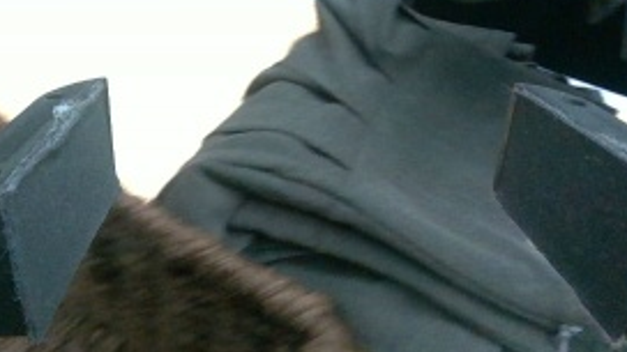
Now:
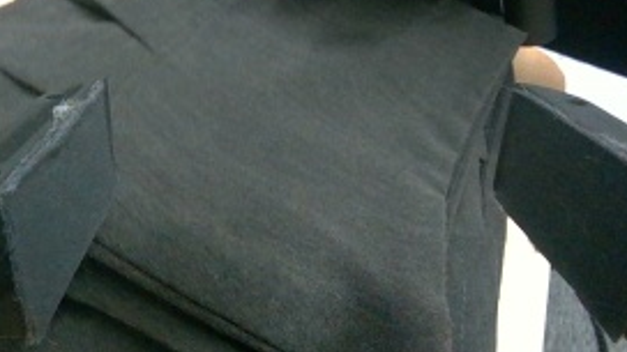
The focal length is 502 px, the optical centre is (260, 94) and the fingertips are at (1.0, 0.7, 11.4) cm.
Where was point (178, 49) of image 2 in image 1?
[381, 121]
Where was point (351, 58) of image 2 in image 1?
[495, 128]
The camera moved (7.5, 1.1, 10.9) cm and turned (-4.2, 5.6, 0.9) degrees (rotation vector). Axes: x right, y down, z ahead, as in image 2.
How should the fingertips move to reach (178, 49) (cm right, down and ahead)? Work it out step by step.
Same point in image 1: (381, 121)
Lens distortion: small
Corrected for the turn = (381, 121) rotated by (4.2, -5.6, -0.9) degrees = (330, 83)
Parallax in x = 330 - 178 = 152 px
Pixels from centre = 330 - 260 = 70 px
Depth = (focal length * move right - pixels from centre * move ahead) / parallax = (502 * 7.5 - 70 * 10.9) / 152 = (3765 - 763) / 152 = 3002 / 152 = 19.8 cm
Right of the camera = (x - centre x) * depth / focal length = (178 - 260) * 19.8 / 502 = -3.2 cm
Down from the camera = (y - centre y) * depth / focal length = (49 - 94) * 19.8 / 502 = -1.8 cm
From the fingertips = (right, down, depth) - fingertips = (-3.2, -1.8, 19.8) - (1.0, 0.7, 11.4) = (-4.2, -2.5, 8.4) cm
If I closed now, would that point be between the fingertips? no
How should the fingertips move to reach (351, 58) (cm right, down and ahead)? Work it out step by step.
Same point in image 1: (495, 128)
Lens distortion: small
Corrected for the turn = (495, 128) rotated by (4.2, -5.6, -0.9) degrees = (437, 87)
Parallax in x = 437 - 351 = 86 px
Pixels from centre = 437 - 260 = 177 px
Depth = (focal length * move right - pixels from centre * move ahead) / parallax = (502 * 7.5 - 177 * 10.9) / 86 = (3765 - 1929.3) / 86 = 1835.7 / 86 = 21.3 cm
Right of the camera = (x - centre x) * depth / focal length = (351 - 260) * 21.3 / 502 = 3.9 cm
Down from the camera = (y - centre y) * depth / focal length = (58 - 94) * 21.3 / 502 = -1.5 cm
From the fingertips = (right, down, depth) - fingertips = (3.9, -1.5, 21.3) - (1.0, 0.7, 11.4) = (2.9, -2.2, 9.9) cm
If I closed now, would that point be between the fingertips? no
